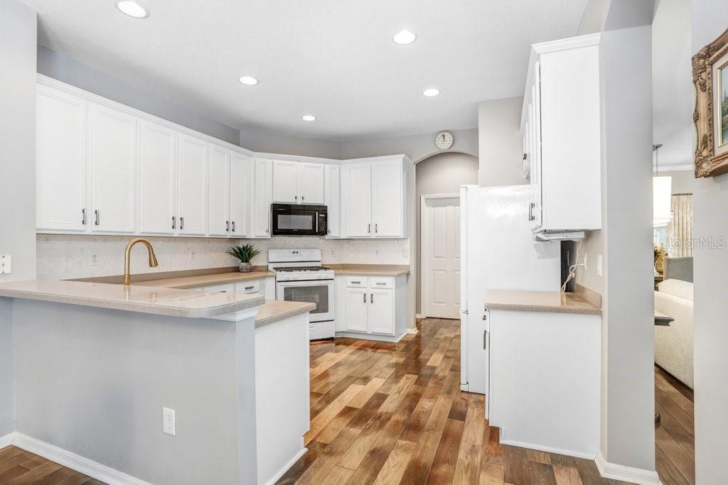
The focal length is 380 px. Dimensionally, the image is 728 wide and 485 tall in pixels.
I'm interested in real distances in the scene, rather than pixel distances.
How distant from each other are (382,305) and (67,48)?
382 centimetres

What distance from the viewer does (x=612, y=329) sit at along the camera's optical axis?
1.94 meters

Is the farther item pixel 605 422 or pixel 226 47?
pixel 226 47

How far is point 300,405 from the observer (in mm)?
2117

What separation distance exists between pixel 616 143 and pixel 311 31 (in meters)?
2.06

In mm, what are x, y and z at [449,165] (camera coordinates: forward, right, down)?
(5797, 1324, -1186)

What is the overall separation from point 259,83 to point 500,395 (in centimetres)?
326

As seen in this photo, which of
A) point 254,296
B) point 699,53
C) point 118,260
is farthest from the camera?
point 118,260

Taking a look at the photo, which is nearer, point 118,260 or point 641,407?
point 641,407

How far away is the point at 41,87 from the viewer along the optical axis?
2.50 meters

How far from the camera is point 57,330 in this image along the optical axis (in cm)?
214

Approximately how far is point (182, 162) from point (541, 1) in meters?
3.27

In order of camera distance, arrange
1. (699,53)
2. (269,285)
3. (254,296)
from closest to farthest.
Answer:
(699,53)
(254,296)
(269,285)

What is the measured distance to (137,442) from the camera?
1878mm

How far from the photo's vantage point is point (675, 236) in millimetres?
6887

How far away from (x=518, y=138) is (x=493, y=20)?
153cm

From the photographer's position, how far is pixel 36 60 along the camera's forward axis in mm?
2537

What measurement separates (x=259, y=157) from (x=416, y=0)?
296 centimetres

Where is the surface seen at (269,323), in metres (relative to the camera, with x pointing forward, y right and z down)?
(1.84, -0.46, 0.40)

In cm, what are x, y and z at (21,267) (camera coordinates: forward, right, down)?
(230, -210, 15)

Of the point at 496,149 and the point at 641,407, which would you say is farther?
the point at 496,149

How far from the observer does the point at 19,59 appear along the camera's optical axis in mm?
2303

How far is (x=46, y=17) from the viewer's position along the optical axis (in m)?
2.45
